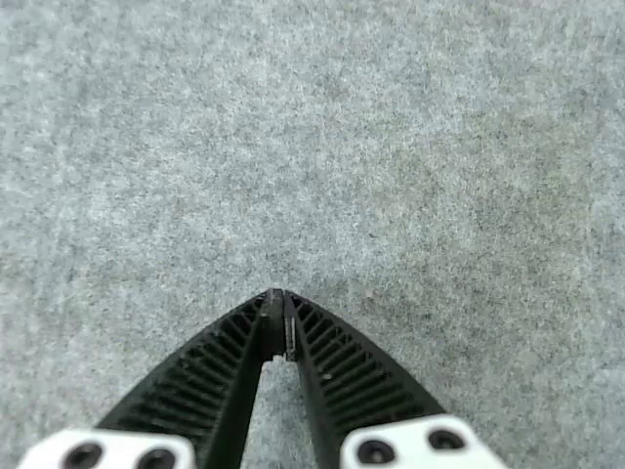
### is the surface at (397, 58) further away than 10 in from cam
Nope

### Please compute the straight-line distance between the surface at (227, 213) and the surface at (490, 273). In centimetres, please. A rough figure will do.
Around 9 cm

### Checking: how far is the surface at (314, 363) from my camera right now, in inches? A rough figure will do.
Around 4 in

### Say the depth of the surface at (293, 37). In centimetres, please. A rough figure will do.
Around 17 cm

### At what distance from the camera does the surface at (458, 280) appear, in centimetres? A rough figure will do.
Around 15 cm

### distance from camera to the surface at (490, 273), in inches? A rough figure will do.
Around 6 in

